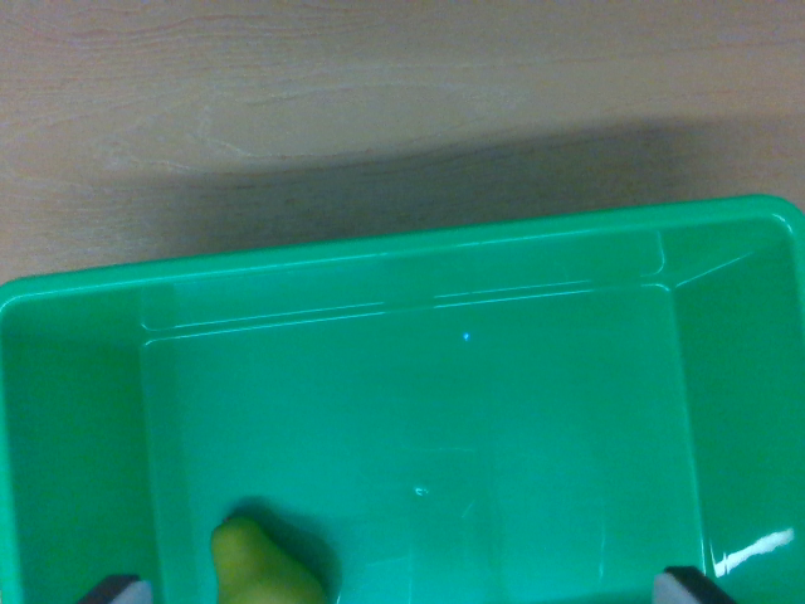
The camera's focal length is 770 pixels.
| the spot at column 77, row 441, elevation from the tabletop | 7 centimeters |
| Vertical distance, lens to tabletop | 50 centimeters |
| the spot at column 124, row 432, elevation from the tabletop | 3 centimeters |
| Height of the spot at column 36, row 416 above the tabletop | 10 centimeters |
